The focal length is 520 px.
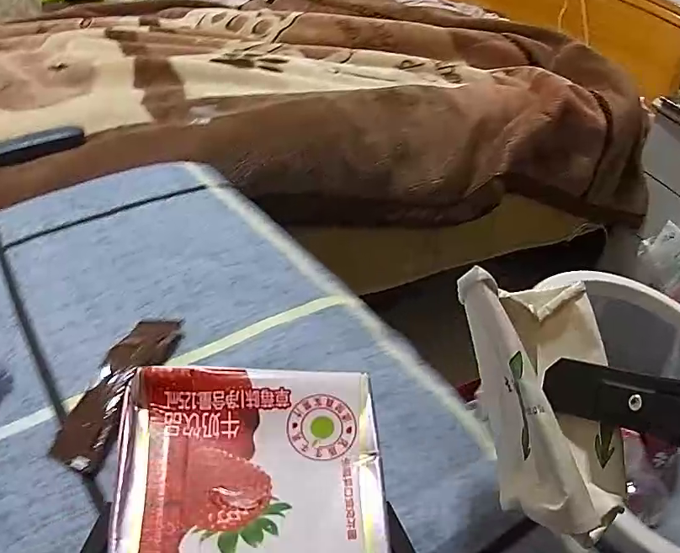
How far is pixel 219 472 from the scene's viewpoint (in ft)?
0.286

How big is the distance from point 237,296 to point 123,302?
62 mm

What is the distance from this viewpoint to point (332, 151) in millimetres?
606

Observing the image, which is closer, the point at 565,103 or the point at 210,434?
the point at 210,434

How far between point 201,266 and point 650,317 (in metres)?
0.334

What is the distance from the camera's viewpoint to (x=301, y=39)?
1.025m

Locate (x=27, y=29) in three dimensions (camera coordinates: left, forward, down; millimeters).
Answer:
(777, 1100, -719)

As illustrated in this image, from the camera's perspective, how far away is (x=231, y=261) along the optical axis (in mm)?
298

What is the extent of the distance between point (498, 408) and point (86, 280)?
0.231m

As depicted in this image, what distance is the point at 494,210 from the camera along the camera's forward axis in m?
0.794

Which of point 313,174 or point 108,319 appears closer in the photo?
point 108,319

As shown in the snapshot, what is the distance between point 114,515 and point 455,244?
2.406 feet

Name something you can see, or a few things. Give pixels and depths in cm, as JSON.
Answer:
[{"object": "strawberry milk carton", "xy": [252, 540], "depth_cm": 7.8}]

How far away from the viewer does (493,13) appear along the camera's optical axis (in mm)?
1473

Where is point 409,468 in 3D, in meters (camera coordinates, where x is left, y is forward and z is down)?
(-0.031, 0.204, 0.078)

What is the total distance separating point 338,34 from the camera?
102.7 centimetres

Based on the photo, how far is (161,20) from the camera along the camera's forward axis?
1160 mm

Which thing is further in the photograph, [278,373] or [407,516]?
[407,516]
